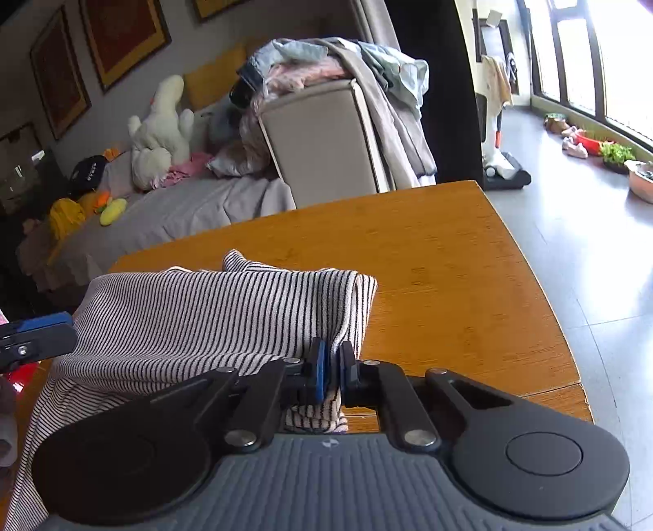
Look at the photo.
**What's the range from the camera to the table seen at (449, 286)? Reply in plain English.**
The z-distance from the camera to the table seen at (449, 286) is 0.205 meters.

**In terms of distance to the camera, which is greater: the striped garment seen at (203, 310) or the grey floor seen at (591, 266)? Reply in plain English.**
Between the striped garment seen at (203, 310) and the grey floor seen at (591, 266), the more distant from the lens is the grey floor.

**Compute the depth of pixel (278, 74) in camera coordinates. Reply in plain English.**
The camera is separated from pixel (278, 74) by 0.618 meters.

